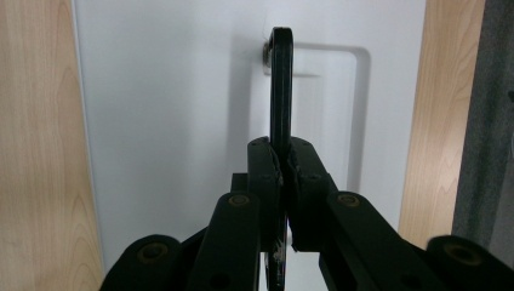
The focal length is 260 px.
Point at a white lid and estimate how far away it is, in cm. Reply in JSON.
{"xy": [175, 109], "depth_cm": 27.5}
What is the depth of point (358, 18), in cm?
29.8
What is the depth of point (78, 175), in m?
0.27
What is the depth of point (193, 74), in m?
0.27
